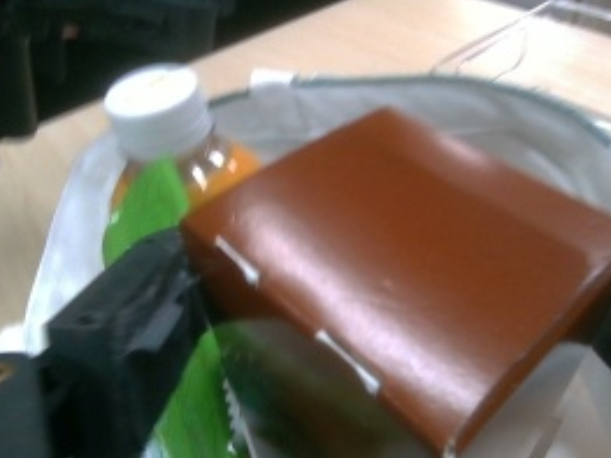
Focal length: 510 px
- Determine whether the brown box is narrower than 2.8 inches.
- Yes.
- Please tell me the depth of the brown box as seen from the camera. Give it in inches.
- About 2.7 inches.
